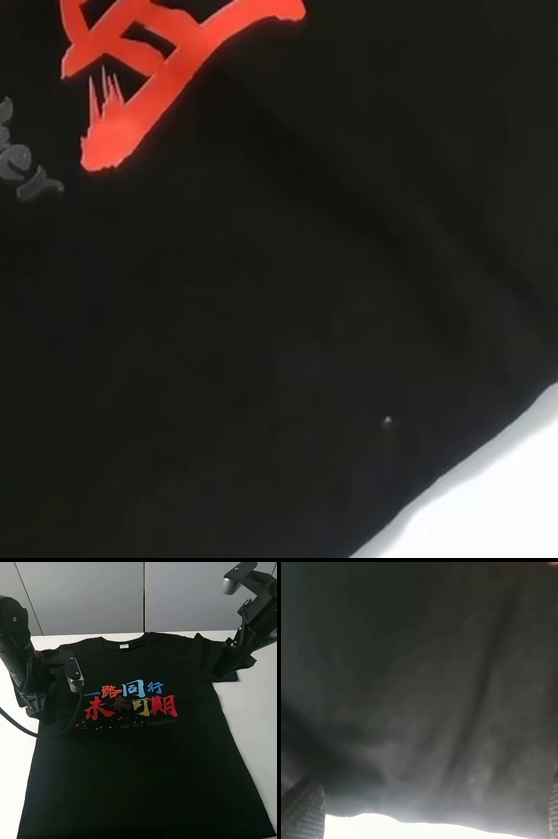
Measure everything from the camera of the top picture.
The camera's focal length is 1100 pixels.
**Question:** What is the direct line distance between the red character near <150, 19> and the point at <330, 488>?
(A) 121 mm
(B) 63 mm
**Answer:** A

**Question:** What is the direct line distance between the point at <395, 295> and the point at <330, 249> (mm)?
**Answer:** 19 mm.

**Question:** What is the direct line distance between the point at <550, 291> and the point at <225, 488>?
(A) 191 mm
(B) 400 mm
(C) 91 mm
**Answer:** C

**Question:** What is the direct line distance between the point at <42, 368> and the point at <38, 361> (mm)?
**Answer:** 2 mm.

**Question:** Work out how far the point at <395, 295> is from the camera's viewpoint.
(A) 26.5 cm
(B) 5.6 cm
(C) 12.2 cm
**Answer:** A

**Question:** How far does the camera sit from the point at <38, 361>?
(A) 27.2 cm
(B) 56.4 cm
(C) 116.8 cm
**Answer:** A

